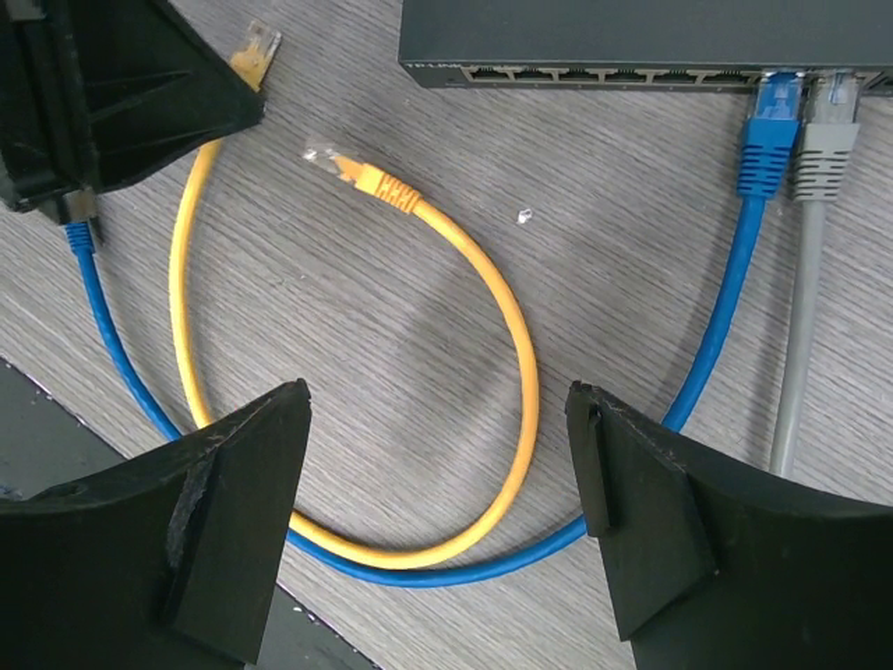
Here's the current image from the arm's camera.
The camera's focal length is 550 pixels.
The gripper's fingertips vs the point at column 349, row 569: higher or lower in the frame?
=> Higher.
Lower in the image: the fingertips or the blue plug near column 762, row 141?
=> The fingertips.
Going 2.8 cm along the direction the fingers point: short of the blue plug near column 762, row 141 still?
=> Yes.
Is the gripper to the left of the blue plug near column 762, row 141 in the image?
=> Yes.
